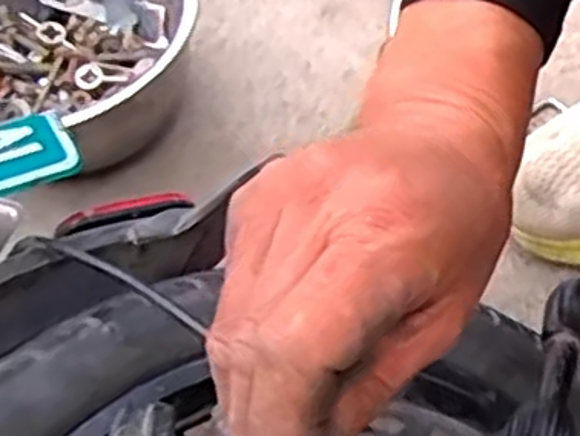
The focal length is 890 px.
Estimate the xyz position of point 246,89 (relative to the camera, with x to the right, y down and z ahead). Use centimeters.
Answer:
(-2.9, -8.8, 61.9)

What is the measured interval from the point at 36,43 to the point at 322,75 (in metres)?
0.19

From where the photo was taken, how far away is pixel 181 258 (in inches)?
16.95

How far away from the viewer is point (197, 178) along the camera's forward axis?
1.857 ft

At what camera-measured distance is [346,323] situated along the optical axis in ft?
0.72

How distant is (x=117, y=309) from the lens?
365mm

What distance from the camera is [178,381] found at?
358 millimetres

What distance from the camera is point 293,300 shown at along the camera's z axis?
0.22m

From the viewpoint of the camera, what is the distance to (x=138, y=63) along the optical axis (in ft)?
2.01

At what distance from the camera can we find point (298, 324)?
0.711 feet

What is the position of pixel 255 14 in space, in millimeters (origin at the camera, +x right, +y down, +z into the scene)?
(-25, -152, 670)

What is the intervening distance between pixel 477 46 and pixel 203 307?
15.4cm

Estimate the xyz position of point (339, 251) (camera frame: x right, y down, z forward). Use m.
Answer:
(0.013, 0.008, 0.226)

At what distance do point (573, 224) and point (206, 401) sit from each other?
0.24 m

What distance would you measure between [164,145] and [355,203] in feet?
1.22

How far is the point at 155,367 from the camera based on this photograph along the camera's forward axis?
356 mm

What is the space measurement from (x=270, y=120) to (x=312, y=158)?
1.175 feet
